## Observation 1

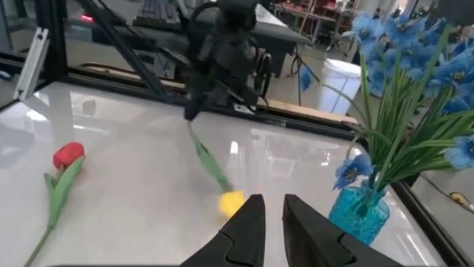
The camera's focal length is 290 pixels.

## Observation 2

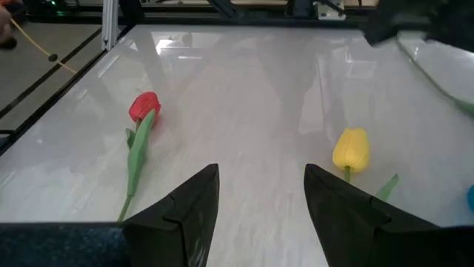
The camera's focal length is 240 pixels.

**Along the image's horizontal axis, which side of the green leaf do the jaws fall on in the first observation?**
right

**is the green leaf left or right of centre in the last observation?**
left

